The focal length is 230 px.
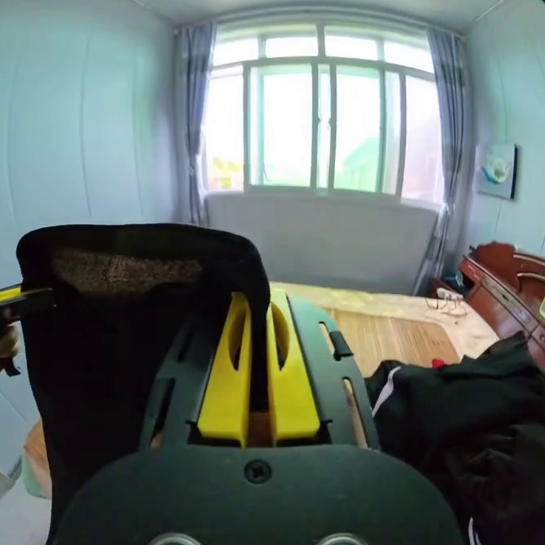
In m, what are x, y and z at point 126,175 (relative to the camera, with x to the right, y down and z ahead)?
(-1.163, -0.821, 1.540)

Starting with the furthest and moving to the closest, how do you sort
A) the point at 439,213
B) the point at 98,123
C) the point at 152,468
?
the point at 439,213 > the point at 98,123 > the point at 152,468

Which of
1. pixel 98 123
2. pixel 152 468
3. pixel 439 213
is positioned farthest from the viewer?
pixel 439 213

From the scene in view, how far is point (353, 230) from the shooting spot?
6.679 feet

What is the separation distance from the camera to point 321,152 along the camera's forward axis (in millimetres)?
1958

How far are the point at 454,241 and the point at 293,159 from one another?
68.76 inches

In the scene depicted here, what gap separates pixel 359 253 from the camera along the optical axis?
2090 millimetres

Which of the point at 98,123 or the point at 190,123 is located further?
the point at 190,123

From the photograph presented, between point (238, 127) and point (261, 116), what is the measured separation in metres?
0.25

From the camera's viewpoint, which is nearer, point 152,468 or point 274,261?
point 152,468

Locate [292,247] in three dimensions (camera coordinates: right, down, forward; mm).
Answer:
(192, -249, 2223)

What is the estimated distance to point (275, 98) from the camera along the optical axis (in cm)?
189.0

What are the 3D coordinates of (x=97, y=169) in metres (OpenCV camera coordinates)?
(-1.227, -0.782, 1.249)

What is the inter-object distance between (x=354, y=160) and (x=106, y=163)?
6.772 feet

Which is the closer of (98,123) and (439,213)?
(98,123)

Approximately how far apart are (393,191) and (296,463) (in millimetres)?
2331

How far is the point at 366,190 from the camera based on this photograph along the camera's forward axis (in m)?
1.97

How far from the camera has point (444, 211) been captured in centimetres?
173.2

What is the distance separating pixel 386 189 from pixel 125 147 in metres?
2.28

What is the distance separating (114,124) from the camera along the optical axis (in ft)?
4.26

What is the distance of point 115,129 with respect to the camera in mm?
1319

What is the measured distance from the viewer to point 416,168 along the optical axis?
5.844 ft

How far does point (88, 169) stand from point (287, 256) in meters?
1.86
